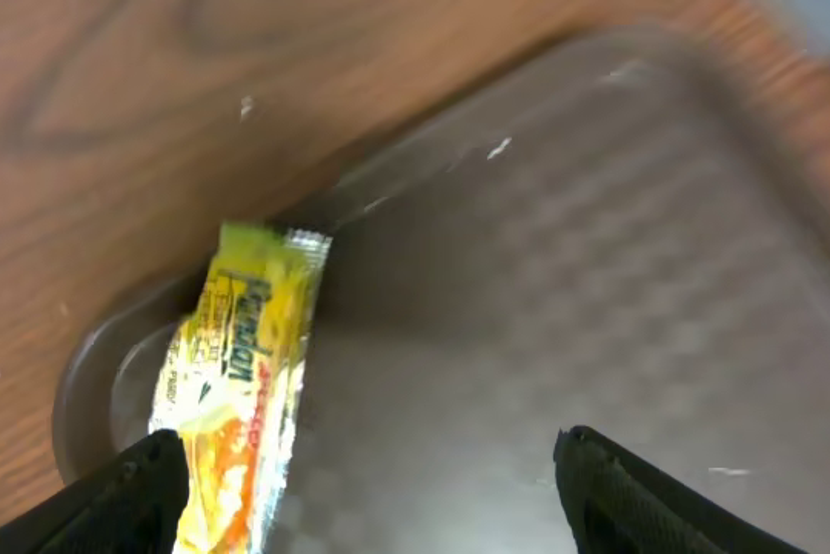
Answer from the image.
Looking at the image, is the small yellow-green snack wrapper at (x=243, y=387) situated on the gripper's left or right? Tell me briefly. Left, I think.
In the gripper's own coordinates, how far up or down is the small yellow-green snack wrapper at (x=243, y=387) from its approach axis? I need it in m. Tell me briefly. The gripper should go 0.04 metres down.
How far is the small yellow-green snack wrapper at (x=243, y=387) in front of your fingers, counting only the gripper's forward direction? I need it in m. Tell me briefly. 0.07 metres ahead.
